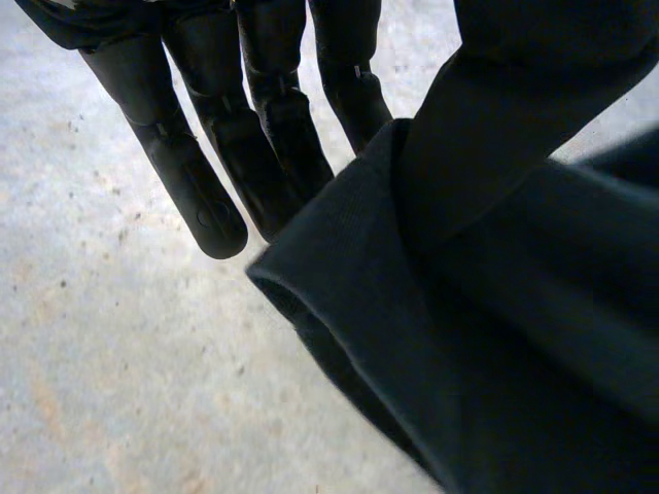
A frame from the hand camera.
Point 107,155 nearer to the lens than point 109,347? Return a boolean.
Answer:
false
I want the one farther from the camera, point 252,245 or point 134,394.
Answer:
point 252,245
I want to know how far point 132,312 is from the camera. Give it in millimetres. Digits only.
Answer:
562
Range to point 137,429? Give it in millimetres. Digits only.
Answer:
491
